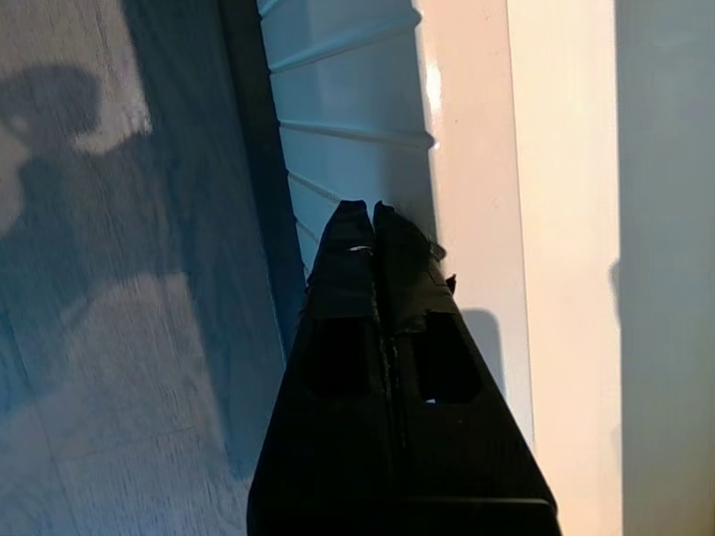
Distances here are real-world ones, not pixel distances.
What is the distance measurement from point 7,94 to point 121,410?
28.8 centimetres

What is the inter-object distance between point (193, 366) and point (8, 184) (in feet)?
0.727

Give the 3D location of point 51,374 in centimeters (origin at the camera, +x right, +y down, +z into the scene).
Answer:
(-26.9, 9.4, 48.2)

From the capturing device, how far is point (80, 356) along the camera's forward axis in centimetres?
48.7

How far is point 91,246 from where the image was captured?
0.465 metres

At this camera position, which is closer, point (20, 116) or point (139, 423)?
point (20, 116)

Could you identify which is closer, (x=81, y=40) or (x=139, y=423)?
(x=81, y=40)

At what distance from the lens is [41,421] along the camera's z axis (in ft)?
1.608

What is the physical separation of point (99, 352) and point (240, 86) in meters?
0.264

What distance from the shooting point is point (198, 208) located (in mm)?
486

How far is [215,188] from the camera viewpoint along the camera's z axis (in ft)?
1.594

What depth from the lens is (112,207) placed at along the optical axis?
0.462 meters

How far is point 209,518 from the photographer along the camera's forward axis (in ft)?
1.880

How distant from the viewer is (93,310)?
0.480 metres

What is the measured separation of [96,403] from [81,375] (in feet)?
0.099

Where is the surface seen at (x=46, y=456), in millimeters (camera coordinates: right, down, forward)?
(-283, 171, 499)

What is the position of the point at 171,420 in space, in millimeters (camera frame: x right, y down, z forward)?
(-177, 145, 531)

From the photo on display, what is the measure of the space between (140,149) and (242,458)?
31.6 cm

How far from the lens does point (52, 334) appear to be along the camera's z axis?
1.554 feet

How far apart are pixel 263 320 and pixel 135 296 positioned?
0.389 ft

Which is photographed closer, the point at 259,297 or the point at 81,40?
the point at 81,40
